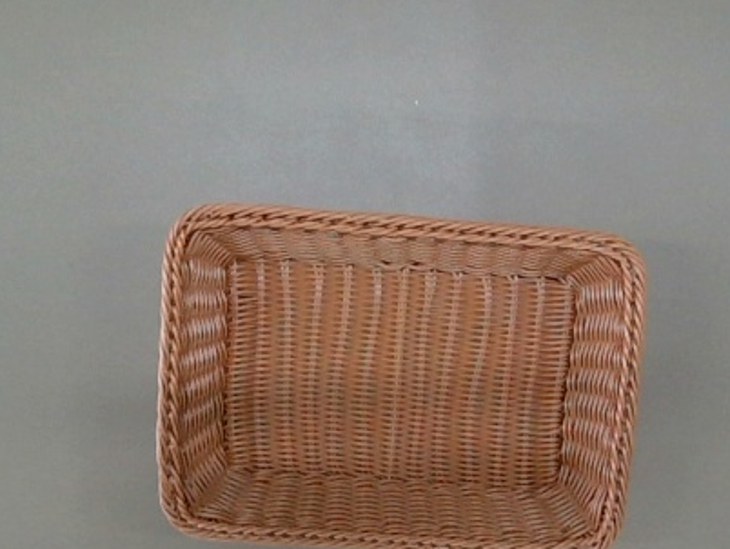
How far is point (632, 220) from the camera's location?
55.6 cm

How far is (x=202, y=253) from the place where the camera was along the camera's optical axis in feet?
1.706

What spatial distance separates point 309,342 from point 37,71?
11.66 inches

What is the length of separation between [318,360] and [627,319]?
235 mm

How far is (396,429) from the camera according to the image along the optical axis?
560 mm

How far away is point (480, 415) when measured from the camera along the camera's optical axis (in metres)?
0.558

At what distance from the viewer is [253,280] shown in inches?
21.88

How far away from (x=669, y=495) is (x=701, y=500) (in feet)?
0.092

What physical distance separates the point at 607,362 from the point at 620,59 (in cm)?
23.6

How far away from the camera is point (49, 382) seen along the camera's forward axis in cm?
56.4

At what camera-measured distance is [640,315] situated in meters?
0.492

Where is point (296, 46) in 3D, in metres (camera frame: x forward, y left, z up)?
(0.552, 0.052, 0.175)

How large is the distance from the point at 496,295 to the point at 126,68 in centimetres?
33.7

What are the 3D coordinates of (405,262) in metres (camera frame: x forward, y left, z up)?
(0.547, -0.032, 0.009)

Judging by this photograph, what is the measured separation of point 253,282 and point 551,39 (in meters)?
0.298

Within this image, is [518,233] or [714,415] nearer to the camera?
[518,233]

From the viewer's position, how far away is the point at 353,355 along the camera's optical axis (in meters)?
0.558

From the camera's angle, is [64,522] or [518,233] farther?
[64,522]

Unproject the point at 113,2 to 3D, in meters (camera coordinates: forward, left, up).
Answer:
(0.552, 0.192, 0.207)

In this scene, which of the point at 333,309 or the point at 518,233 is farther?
the point at 333,309

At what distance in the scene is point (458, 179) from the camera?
0.556 meters
